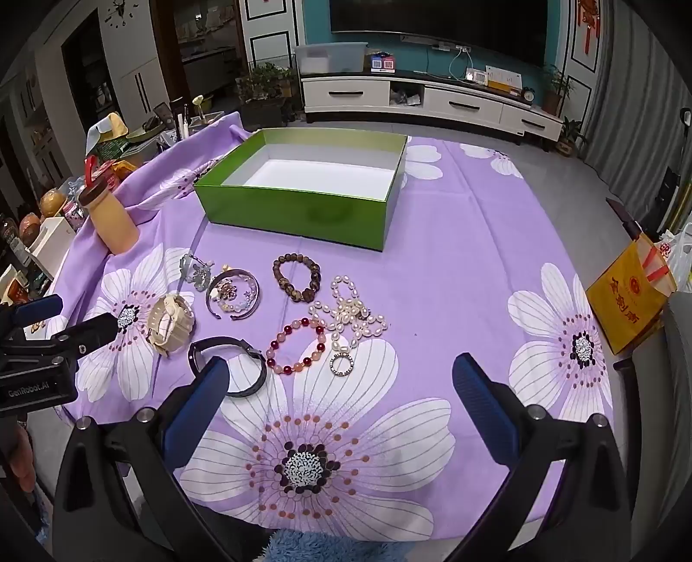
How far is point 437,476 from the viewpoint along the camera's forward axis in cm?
16.9

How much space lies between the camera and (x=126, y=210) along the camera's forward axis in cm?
35.3

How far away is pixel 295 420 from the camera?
0.684ft

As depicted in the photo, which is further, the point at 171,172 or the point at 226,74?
the point at 226,74

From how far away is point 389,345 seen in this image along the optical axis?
9.79 inches

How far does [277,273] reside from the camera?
30.2 cm

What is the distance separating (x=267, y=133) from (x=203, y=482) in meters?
0.54

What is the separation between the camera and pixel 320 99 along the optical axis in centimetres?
154.3

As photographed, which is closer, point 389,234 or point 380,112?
point 389,234

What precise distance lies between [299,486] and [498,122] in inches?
86.28

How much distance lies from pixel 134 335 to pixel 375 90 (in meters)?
1.87

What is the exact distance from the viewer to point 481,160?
47.7 cm

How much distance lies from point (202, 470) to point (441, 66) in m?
2.36

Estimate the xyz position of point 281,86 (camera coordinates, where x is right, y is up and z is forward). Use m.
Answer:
(-0.452, 1.446, 1.555)

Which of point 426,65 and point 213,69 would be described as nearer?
point 426,65

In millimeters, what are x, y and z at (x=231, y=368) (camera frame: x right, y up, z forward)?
(-111, -87, 238)

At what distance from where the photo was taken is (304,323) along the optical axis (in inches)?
10.42
